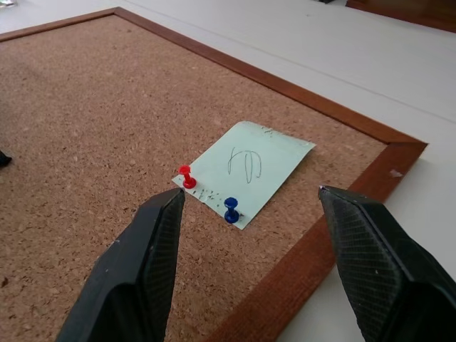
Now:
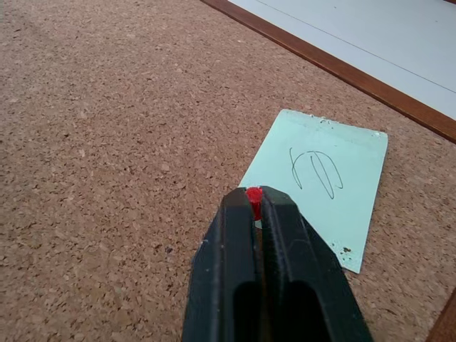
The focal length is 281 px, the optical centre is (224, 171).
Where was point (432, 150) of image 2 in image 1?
[330, 132]
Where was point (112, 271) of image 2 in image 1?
[96, 224]
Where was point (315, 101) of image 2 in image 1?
[246, 107]
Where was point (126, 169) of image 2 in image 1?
[105, 165]
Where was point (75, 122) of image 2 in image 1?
[69, 139]
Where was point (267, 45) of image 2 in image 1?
[215, 68]
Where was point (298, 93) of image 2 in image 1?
[234, 102]
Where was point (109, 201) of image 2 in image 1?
[94, 186]
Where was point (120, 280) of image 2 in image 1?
[101, 229]
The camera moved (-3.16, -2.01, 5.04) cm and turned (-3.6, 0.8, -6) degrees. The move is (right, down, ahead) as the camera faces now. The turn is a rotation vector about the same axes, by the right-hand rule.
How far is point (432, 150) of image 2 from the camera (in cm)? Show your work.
Match in image 1: (330, 132)
Lens distortion: small
Corrected for the turn = (330, 132) rotated by (3.6, -0.8, 6) degrees = (331, 125)
Shift in x = 331 - 432 = -101 px
Pixels from centre = 331 - 224 = 107 px
Depth = (focal length * move right - pixels from centre * move ahead) / shift = (281 * (-3.16) - 107 * 5.04) / (-101) = (-887.96 - 539.28) / (-101) = -1427.24 / (-101) = 14.1 cm
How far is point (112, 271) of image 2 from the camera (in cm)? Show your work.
Match in image 1: (96, 224)
Lens distortion: small
Corrected for the turn = (96, 224) rotated by (3.6, -0.8, 6) degrees = (88, 192)
Shift in y = 192 - 271 = -79 px
Pixels from centre = 192 - 171 = 21 px
Depth = (focal length * move down - pixels from centre * move ahead) / shift = (281 * (-2.01) - 21 * 5.04) / (-79) = (-564.81 - 105.84) / (-79) = -670.65 / (-79) = 8.5 cm
